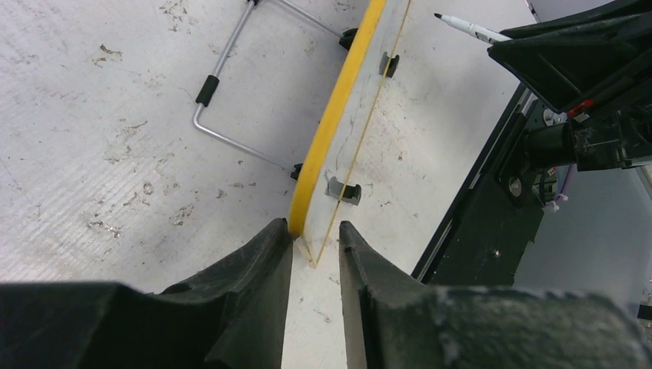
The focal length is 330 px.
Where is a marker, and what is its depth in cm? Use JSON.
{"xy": [483, 34], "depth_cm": 28.6}
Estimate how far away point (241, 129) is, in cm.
29.7
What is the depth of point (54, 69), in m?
0.234
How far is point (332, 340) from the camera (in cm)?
32.0
